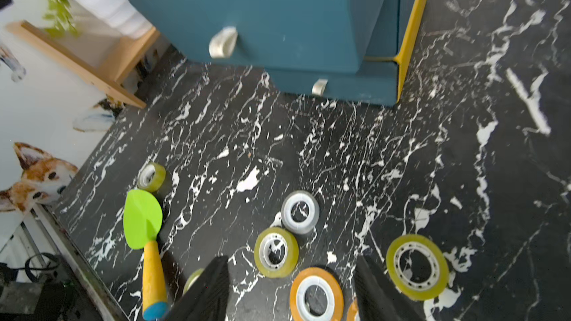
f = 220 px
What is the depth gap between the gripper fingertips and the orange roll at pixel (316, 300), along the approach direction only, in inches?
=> ~2.9 in.
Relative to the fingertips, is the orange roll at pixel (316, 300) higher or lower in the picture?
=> Lower.
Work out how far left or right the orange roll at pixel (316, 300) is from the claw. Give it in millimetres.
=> Right by 23 mm.
